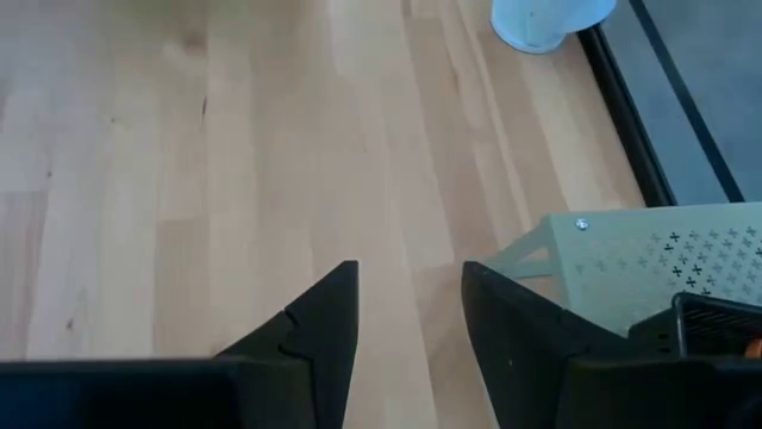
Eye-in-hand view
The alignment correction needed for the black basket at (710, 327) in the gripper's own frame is 17 centimetres to the right and 7 centimetres down.
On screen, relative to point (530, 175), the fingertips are lower.
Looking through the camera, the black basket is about 21 centimetres away.
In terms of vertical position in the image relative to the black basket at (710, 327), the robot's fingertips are further up.
